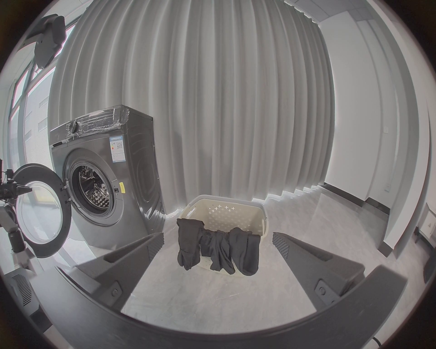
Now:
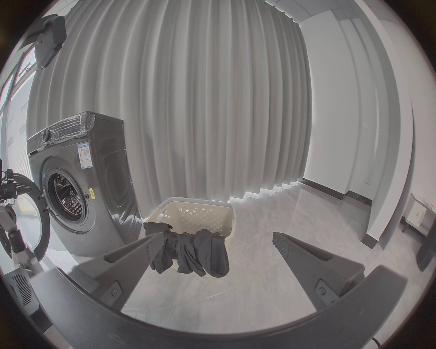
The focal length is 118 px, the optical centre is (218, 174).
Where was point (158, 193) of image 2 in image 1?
[183, 190]
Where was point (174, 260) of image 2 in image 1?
[203, 257]
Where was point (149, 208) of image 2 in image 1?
[173, 205]
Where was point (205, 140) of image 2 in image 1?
[232, 140]
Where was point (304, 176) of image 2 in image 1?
[325, 180]
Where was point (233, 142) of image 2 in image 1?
[259, 143]
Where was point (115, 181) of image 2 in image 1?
[145, 176]
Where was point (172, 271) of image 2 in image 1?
[197, 268]
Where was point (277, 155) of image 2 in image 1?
[301, 158]
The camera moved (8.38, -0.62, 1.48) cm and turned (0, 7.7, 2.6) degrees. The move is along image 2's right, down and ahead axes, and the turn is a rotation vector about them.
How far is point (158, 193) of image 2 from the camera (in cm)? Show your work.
In image 1: (183, 190)
Lens distortion: too large to triangulate
Depth ~ 92.5 cm
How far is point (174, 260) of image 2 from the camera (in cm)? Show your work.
In image 1: (203, 257)
Lens distortion: too large to triangulate
Depth ~ 45.3 cm
